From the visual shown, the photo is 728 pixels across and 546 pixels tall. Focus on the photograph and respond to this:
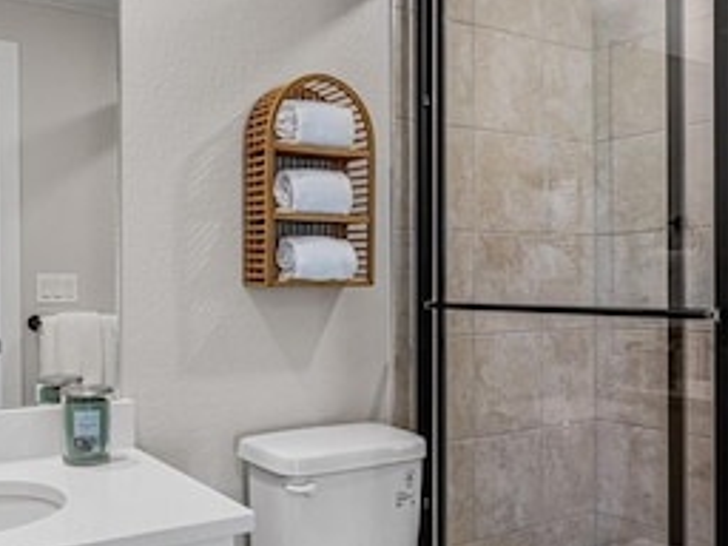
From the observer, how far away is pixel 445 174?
7.13 ft

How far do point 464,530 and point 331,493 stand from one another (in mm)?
575

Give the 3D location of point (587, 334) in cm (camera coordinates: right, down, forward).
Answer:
(56, 16, 210)

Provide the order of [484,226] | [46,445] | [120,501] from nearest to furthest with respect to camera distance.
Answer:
[120,501], [46,445], [484,226]

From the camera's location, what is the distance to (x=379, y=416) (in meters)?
2.14

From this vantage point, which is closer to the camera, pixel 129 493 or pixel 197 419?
pixel 129 493

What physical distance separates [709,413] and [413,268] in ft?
2.61

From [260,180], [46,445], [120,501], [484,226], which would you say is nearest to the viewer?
[120,501]

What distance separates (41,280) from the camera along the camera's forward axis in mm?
1562

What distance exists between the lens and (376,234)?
2117 mm

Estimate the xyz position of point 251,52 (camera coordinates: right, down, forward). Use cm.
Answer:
(-28, -53, 190)

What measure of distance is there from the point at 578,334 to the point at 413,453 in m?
0.56

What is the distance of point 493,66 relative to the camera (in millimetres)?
2215

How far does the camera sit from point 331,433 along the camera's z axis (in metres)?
1.90

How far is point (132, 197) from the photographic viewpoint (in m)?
1.69

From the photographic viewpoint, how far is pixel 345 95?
2.00 meters

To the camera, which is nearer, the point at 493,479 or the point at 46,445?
the point at 46,445

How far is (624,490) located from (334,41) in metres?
1.38

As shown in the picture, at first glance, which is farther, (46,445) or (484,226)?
(484,226)

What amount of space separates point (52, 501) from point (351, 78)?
132cm

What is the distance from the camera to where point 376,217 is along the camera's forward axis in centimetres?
211

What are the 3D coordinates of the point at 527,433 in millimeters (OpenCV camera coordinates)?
(430, 443, 2193)

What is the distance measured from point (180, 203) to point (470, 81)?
90 centimetres
